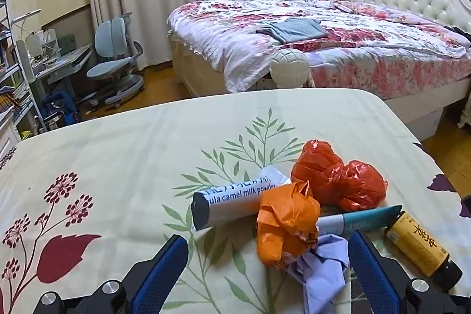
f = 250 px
the orange wrapper @ <289, 211> real width - 3.1 cm
the bag @ <354, 187> grasp width - 3.7 cm
front-most of the bag @ <354, 187>, the orange wrapper @ <289, 211> - the orange wrapper
d(the bag @ <354, 187>, the orange wrapper @ <289, 211>) - 7.1 cm
